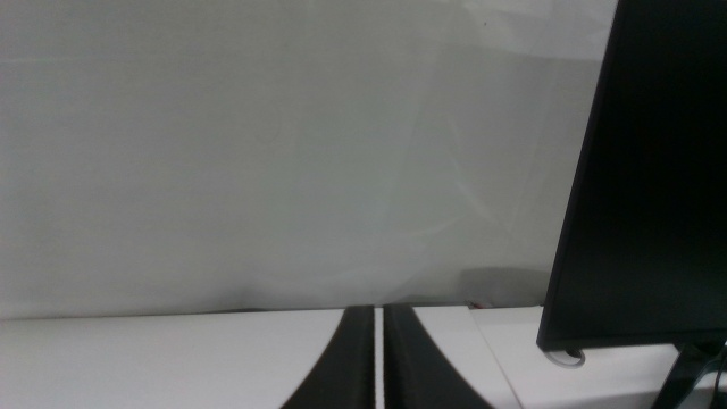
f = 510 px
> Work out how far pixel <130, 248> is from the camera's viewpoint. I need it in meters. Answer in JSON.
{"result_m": 0.624}
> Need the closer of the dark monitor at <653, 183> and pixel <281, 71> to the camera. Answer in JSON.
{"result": "dark monitor at <653, 183>"}
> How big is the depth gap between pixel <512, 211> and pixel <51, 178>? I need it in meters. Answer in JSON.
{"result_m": 0.177}
